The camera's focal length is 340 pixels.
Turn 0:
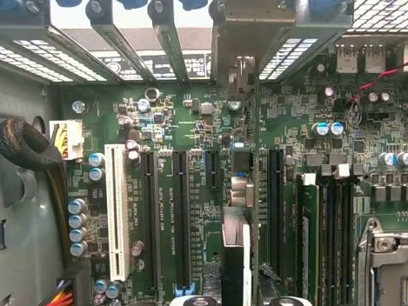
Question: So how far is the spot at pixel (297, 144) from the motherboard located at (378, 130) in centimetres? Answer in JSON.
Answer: {"estimate_cm": 5.6}

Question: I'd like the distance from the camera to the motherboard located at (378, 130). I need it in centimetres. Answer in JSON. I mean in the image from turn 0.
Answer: {"estimate_cm": 22.3}

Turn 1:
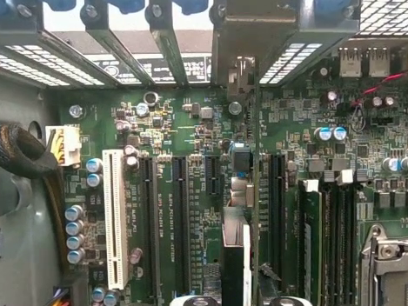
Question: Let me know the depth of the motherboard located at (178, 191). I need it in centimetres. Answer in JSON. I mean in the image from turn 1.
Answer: {"estimate_cm": 21.8}

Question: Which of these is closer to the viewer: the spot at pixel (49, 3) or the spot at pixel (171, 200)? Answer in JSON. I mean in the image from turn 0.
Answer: {"estimate": "spot at pixel (49, 3)"}

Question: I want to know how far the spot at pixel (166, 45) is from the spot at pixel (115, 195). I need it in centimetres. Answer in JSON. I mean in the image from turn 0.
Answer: {"estimate_cm": 11.0}

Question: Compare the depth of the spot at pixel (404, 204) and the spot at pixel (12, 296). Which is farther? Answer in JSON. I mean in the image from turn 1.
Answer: {"estimate": "spot at pixel (404, 204)"}

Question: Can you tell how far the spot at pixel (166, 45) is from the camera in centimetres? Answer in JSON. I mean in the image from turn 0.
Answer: {"estimate_cm": 14.2}

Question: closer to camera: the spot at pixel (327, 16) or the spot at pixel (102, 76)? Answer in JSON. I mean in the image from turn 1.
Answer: {"estimate": "spot at pixel (327, 16)"}

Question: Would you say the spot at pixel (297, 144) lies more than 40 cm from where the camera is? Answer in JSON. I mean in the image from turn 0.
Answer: {"estimate": false}

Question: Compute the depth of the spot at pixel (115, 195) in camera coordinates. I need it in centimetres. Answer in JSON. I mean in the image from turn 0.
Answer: {"estimate_cm": 21.6}

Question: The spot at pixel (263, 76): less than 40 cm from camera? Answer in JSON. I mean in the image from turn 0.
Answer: {"estimate": true}

